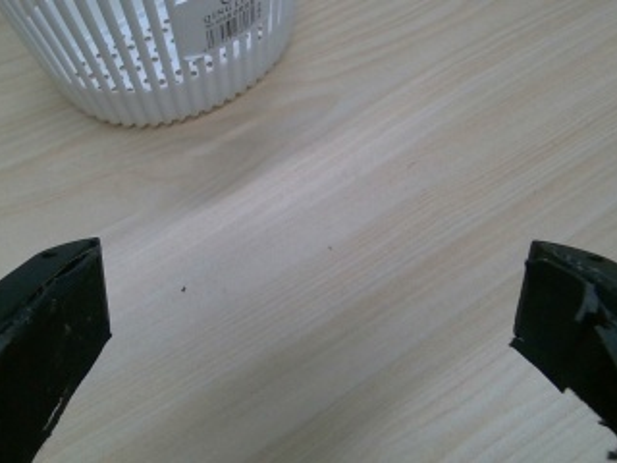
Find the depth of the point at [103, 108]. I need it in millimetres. Somewhere near 208 millimetres.
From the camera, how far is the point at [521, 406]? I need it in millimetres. That's 180 millimetres.
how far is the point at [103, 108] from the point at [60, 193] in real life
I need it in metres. They're about 0.049 metres apart.
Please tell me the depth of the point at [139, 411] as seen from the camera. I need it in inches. Around 6.5 inches.
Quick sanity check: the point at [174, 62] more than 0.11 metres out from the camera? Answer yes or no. yes
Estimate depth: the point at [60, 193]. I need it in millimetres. 205 millimetres from the camera.
